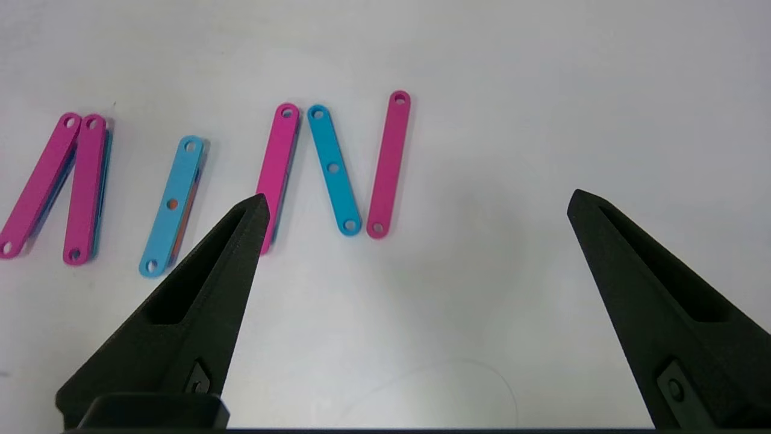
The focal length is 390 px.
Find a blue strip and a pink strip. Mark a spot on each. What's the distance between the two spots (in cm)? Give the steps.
Blue strip: at (320, 119), depth ≈ 32.6 cm
Pink strip: at (397, 116), depth ≈ 32.4 cm
Offset in the image plane ≈ 6.5 cm
Depth offset = 32.6 - 32.4 = 0.2 cm
Distance = √(offset in the image plane² + depth offset²) = √(6.5² + 0.2²) = 6.5 cm
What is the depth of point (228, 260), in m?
0.10
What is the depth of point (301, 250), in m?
0.31
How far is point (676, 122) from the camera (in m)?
0.32
